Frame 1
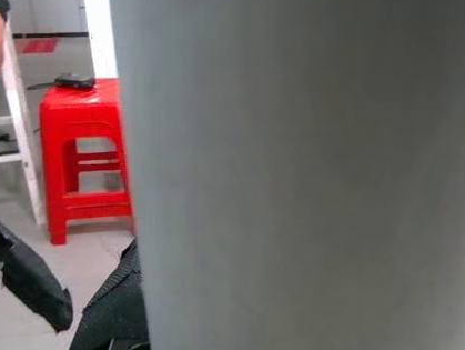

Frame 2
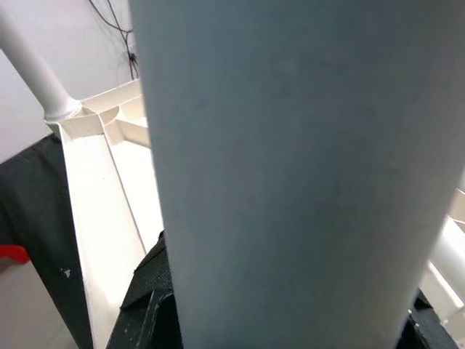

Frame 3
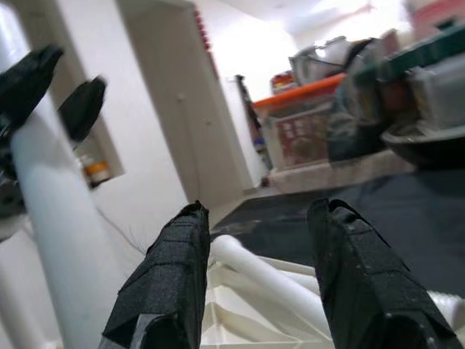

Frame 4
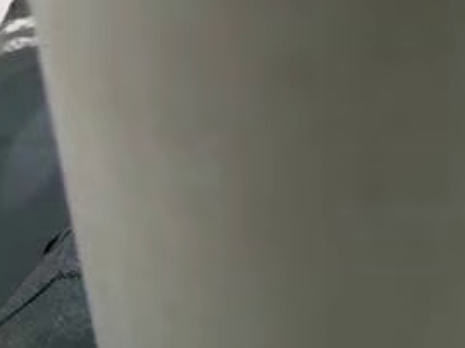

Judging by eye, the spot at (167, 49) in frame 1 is 46 mm from the camera.
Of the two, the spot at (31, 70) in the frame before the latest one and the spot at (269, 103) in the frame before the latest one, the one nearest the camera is the spot at (31, 70) in the frame before the latest one.
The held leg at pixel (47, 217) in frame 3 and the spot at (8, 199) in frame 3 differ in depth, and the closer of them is the held leg at pixel (47, 217) in frame 3.
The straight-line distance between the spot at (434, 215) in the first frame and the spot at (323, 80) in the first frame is 18 mm.
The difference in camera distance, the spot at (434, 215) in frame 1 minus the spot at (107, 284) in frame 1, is -33 mm.
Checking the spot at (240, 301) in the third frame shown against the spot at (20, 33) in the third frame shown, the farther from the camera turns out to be the spot at (240, 301) in the third frame shown.
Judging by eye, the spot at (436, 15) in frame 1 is 38 mm from the camera.
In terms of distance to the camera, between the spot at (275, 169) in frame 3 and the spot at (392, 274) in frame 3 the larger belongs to the spot at (275, 169) in frame 3.
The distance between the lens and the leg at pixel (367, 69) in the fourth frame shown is 42 mm.
